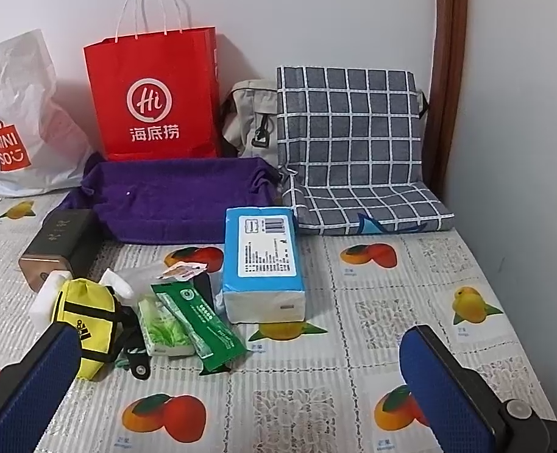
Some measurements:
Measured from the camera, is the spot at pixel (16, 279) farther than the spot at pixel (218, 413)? yep
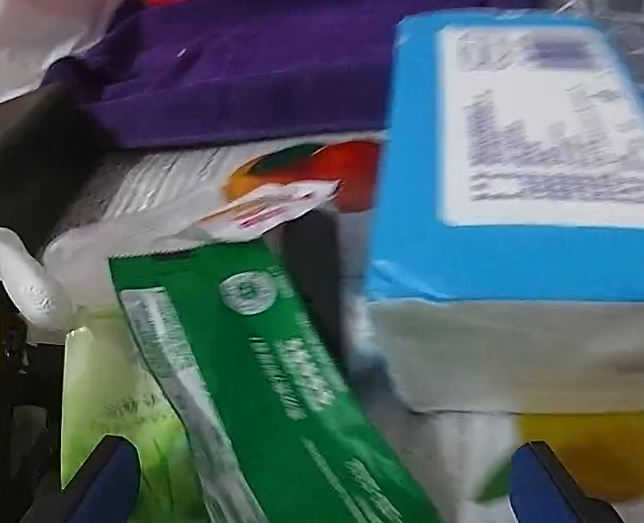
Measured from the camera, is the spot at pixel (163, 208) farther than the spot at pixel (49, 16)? nope
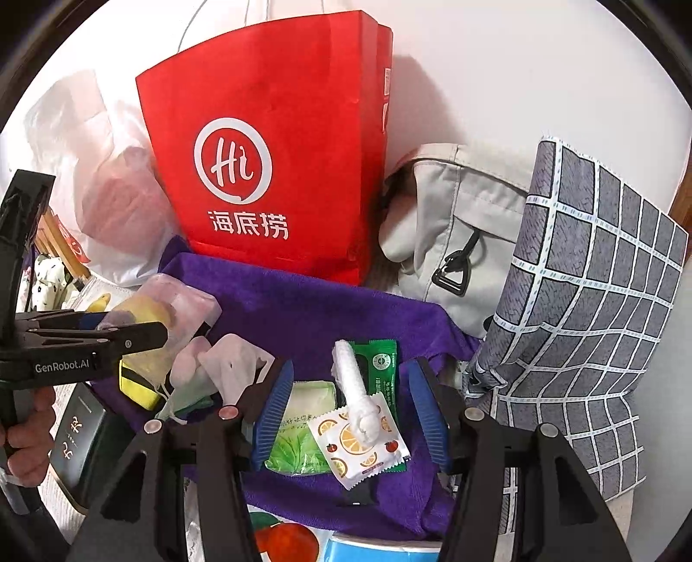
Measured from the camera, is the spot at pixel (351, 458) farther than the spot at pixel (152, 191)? nope
